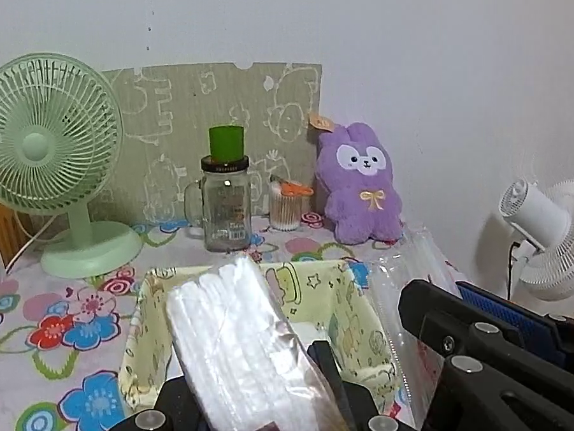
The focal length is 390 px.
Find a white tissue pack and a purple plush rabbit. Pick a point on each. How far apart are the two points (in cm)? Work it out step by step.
White tissue pack: pixel (259, 375), depth ≈ 7.6 cm
Purple plush rabbit: pixel (358, 187), depth ≈ 62.1 cm
Offset across the image ≈ 19.8 cm
Depth offset = 62.1 − 7.6 = 54.5 cm
Total distance = √(offset across the image² + depth offset²) = √(19.8² + 54.5²) = 58.0 cm
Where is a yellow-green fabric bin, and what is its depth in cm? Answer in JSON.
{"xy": [342, 305], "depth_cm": 36.6}
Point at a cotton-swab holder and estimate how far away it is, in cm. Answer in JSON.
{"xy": [288, 209], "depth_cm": 66.7}
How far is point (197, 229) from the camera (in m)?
0.687
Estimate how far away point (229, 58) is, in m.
0.613
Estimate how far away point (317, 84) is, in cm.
65.8
